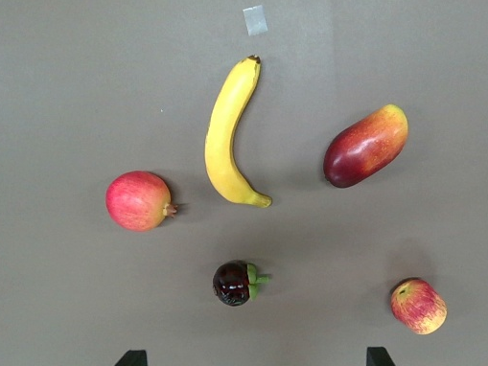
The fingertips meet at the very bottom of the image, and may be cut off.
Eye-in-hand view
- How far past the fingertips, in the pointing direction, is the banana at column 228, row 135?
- 31.0 cm from the fingertips.
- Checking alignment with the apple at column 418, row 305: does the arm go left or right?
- Right, that's it.
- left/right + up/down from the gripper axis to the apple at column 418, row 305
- It's 19.1 cm to the right and 8.5 cm down in the gripper's frame.
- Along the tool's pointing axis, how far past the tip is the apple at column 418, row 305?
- Approximately 32.6 cm.
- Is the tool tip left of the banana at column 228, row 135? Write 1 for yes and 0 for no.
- 0
